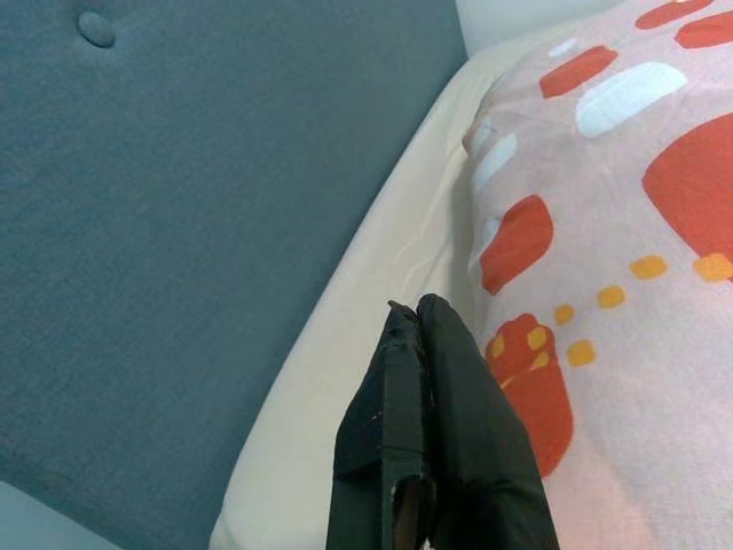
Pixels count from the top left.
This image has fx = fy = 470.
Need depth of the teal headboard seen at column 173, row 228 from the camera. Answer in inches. 13.3 inches.
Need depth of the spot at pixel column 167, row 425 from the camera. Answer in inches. 13.1 inches.
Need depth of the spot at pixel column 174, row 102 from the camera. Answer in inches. 13.3 inches.
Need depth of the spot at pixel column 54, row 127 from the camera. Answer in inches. 10.8 inches.
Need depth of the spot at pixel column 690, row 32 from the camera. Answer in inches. 9.8 inches.
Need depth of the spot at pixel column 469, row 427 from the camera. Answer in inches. 2.6 inches.
